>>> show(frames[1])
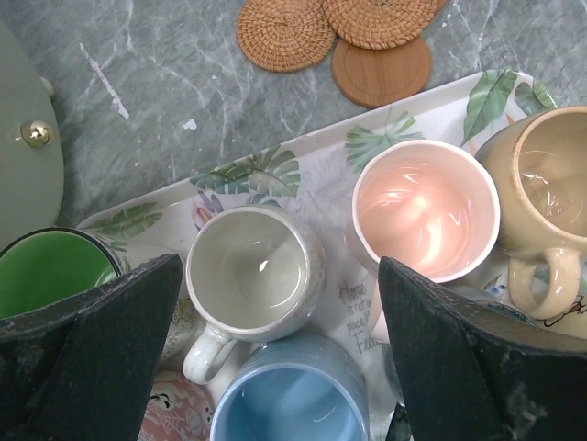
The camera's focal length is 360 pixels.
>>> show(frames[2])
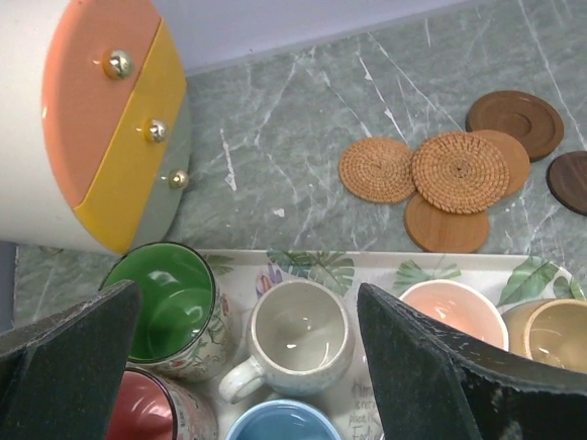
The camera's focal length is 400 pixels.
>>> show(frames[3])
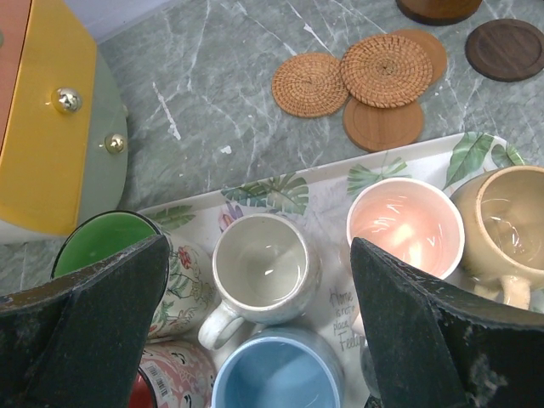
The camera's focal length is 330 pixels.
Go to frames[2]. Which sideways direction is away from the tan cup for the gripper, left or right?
Left
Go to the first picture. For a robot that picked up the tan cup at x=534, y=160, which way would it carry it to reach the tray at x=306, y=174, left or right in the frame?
Left
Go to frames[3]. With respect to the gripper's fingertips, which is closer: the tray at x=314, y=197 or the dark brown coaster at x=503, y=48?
The tray
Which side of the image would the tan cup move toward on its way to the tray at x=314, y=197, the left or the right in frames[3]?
Left
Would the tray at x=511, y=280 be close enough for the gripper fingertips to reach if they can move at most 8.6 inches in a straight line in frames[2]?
No
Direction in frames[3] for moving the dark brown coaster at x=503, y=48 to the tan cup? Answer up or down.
Down
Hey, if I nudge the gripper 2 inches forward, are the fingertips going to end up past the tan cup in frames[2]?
No
